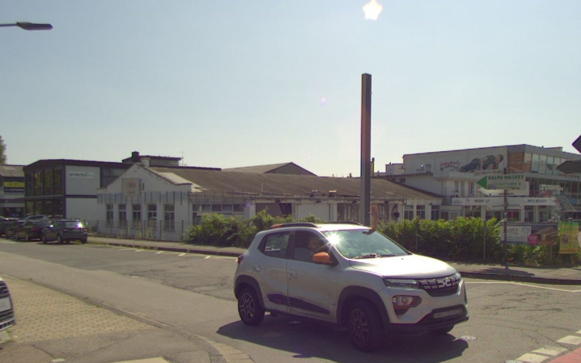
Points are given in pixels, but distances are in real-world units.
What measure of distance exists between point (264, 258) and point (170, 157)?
213 ft

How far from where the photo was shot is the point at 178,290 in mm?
10845

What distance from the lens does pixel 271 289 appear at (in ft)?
23.9

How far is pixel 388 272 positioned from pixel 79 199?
190 feet

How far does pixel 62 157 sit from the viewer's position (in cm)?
5645

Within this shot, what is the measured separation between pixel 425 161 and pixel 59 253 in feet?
217

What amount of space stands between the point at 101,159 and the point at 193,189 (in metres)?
27.7

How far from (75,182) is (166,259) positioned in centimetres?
4503

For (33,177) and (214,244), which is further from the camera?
(33,177)

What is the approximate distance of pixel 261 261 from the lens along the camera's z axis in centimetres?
744

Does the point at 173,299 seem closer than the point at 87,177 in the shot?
Yes

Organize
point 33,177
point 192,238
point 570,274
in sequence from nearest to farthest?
point 570,274
point 192,238
point 33,177

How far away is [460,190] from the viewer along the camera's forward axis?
61132mm

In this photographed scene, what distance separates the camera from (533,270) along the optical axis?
11.9m

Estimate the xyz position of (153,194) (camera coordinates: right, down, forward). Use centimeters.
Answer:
(-1083, 96, 4007)

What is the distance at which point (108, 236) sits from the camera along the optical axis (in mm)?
32647

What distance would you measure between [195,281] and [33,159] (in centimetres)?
6090

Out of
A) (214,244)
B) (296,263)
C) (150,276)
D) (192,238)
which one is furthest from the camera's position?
(192,238)

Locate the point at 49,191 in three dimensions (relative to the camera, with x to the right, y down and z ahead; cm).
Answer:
(-2847, 125, 5987)

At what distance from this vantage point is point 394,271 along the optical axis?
5.63 meters

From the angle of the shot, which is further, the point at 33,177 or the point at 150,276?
the point at 33,177

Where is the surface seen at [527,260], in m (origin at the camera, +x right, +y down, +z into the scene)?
(5.94, 1.91, 12.63)

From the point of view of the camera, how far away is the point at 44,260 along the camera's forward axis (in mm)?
18319
